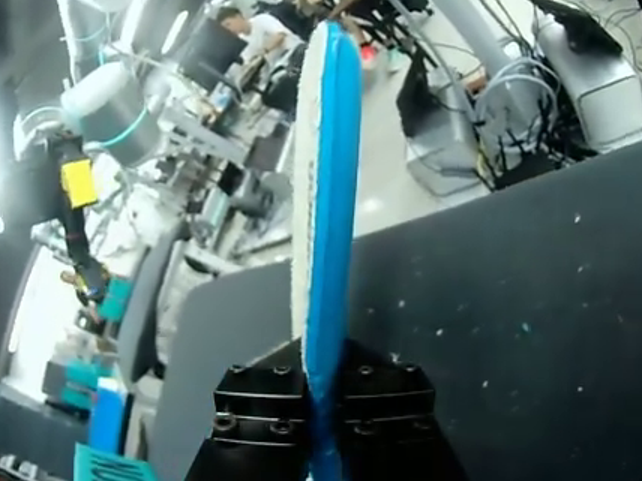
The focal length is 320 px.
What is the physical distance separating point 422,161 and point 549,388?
87.5cm

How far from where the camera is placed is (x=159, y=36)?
3689 mm

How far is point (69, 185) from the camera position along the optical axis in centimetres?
17.5

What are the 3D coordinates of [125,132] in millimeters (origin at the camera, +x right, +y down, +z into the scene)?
(-284, -153, 377)

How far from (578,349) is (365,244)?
0.187m

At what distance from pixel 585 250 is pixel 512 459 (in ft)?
0.365

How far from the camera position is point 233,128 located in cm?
205.9

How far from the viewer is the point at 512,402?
0.402 ft

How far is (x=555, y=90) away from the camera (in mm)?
643

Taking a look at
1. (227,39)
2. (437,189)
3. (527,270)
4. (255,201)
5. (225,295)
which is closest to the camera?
(527,270)

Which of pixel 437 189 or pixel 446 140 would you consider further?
pixel 437 189

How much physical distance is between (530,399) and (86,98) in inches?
20.90

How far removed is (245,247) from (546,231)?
7.352 ft

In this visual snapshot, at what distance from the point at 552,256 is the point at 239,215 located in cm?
287.1

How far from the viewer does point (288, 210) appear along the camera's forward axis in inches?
77.44

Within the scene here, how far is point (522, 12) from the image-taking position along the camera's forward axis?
108.3 cm

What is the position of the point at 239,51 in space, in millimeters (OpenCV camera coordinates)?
(-538, -1226, 1758)

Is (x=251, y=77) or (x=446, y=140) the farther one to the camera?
(x=251, y=77)

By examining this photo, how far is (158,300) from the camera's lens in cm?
109.1

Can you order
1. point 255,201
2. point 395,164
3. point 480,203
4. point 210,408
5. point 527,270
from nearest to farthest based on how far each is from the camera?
point 527,270 → point 480,203 → point 210,408 → point 395,164 → point 255,201

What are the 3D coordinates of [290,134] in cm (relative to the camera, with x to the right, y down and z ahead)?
(-19.8, -68.1, 195.4)

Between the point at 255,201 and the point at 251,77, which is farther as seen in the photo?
the point at 255,201

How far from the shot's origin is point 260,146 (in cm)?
189.5
